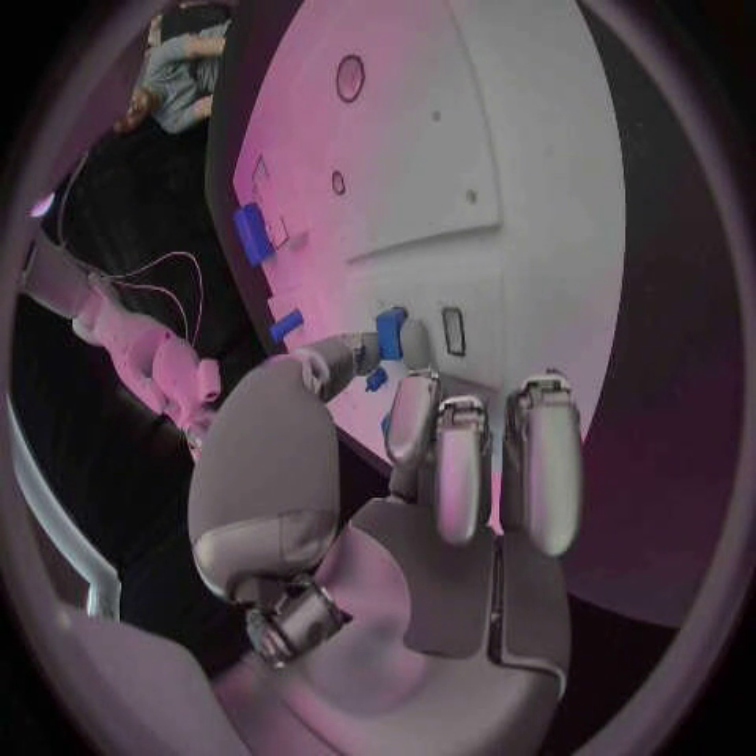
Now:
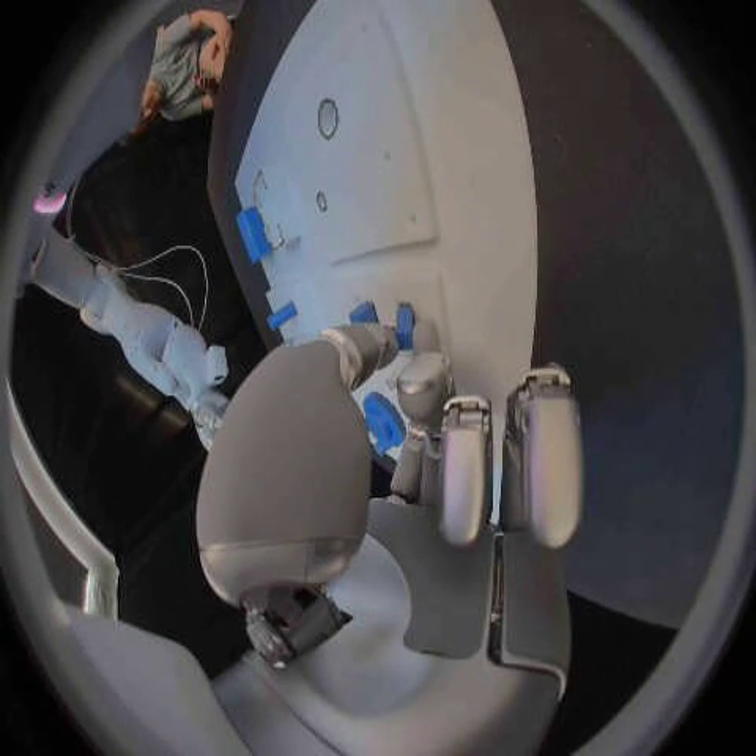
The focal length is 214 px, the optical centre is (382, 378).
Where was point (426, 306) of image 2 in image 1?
[480, 311]
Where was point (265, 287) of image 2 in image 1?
[266, 293]
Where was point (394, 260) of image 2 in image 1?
[437, 253]
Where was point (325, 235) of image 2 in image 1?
[341, 225]
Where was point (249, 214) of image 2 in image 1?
[248, 212]
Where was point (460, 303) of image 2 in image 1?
[525, 309]
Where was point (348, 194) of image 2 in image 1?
[377, 169]
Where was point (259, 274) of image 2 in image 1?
[259, 279]
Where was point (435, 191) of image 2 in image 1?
[500, 165]
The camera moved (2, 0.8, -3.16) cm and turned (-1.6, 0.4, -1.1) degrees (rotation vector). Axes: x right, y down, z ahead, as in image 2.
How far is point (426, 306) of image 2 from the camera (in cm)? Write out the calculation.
Match in image 1: (480, 311)
Lens distortion: too large to triangulate
Depth: about 12.5 cm
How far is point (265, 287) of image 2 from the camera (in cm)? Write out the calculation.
Match in image 1: (266, 293)
Lens distortion: too large to triangulate
Depth: about 36.0 cm
